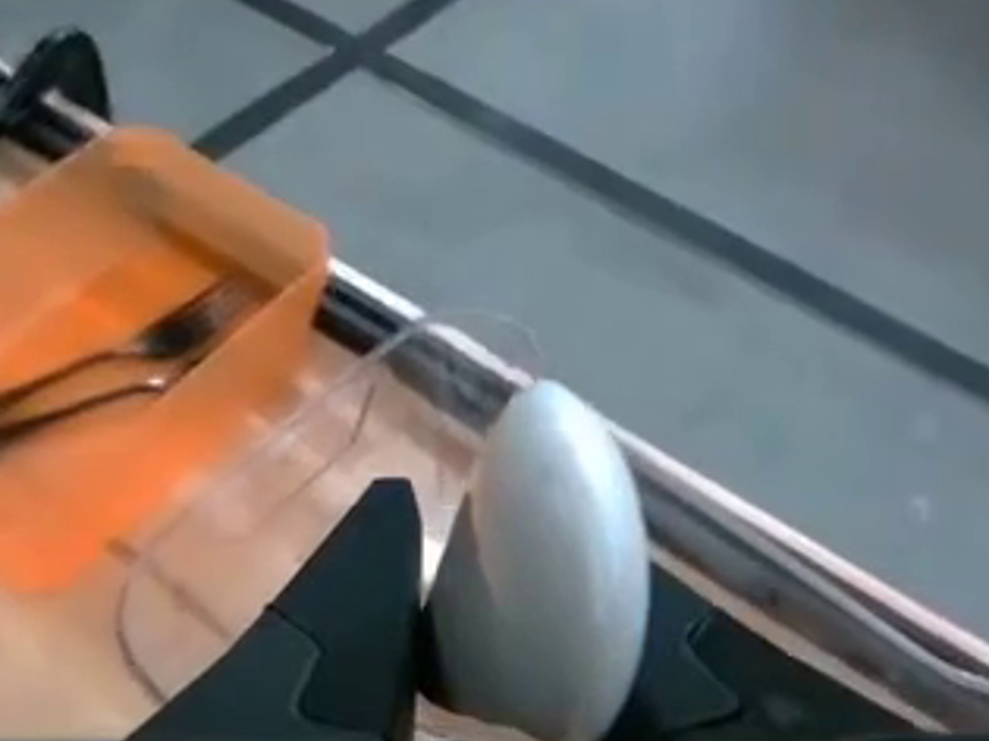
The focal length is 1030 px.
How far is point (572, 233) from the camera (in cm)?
172.0
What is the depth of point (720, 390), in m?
1.53
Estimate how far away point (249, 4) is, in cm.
208.3
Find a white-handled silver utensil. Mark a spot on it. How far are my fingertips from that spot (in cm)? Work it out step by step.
Where the fingertips would meet: at (478, 533), depth ≈ 10.9 cm
White-handled silver utensil: at (544, 557), depth ≈ 7.2 cm
Forward = object depth - fingertip depth = 7.2 - 10.9 = -3.7 cm
Right of the fingertips ≈ 0.1 cm
Down from the fingertips ≈ -0.5 cm
Distance = √(forward² + right² + down²) = √((-3.7)² + 0.1² + (-0.5)²) = 3.7 cm
